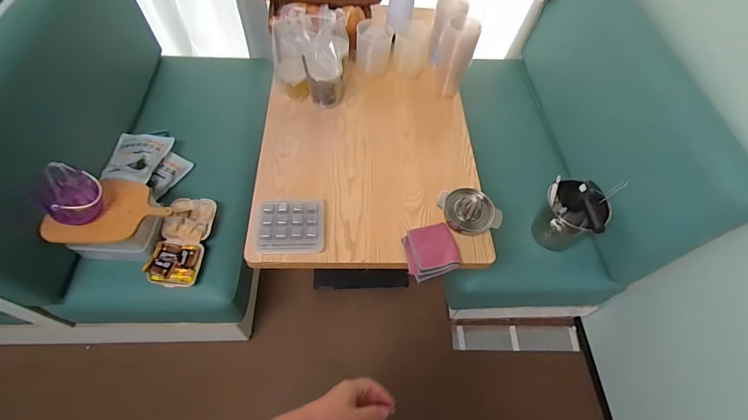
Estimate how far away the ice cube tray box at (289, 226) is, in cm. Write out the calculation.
Edge pixels: (256, 227), (324, 227)
Real size: about 17.0 cm
Size in pixels = 324 - 256 = 68 px
Focal length: about 380 px
Distance = focal length * real size / size in pixels = 380 * 17.0 / 68 = 95.0 cm
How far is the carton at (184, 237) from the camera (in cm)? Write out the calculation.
Edge pixels: (194, 199), (165, 286)
Real size: about 30.8 cm
Size in pixels = sqrt((194 - 165)^2 + (286 - 199)^2) = 92 px
Distance = focal length * real size / size in pixels = 380 * 30.8 / 92 = 127.2 cm
